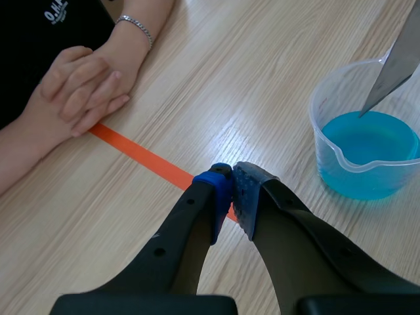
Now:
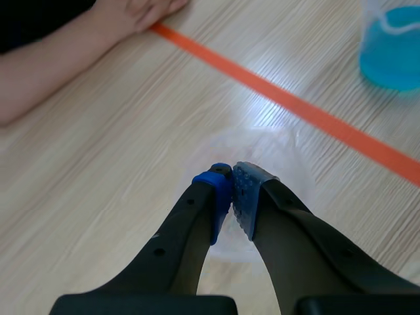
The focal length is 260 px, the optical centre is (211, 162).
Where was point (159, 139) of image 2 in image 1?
[104, 276]
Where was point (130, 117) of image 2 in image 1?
[68, 246]
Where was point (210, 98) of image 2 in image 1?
[162, 216]
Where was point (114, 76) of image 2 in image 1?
[49, 190]
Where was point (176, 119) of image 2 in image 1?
[124, 246]
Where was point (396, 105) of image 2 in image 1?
[368, 218]
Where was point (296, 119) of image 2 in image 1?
hidden
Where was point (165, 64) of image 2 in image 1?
[107, 174]
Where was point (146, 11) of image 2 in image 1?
[81, 116]
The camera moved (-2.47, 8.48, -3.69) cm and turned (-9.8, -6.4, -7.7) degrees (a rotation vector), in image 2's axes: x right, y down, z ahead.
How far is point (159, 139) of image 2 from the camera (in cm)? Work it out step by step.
In image 1: (104, 276)
Lens distortion: small
With the camera's turn undone = (104, 276) rotated by (9.8, 6.4, 7.7) degrees = (131, 211)
Parallax in y = 211 - 139 = 72 px
Pixels from centre = 211 - 162 = 49 px
Depth = (focal length · move down - pixels from centre · move ahead) / parallax = (260 · 8.48 - 49 · (-3.69)) / 72 = (2204.8 - (-180.81)) / 72 = 2385.61 / 72 = 33.1 cm
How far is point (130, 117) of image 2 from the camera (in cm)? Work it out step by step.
In image 1: (68, 246)
Lens distortion: small
With the camera's turn undone = (68, 246) rotated by (9.8, 6.4, 7.7) degrees = (101, 180)
Parallax in y = 180 - 117 = 63 px
Pixels from centre = 180 - 162 = 18 px
Depth = (focal length · move down - pixels from centre · move ahead) / parallax = (260 · 8.48 - 18 · (-3.69)) / 63 = (2204.8 - (-66.42)) / 63 = 2271.22 / 63 = 36.1 cm
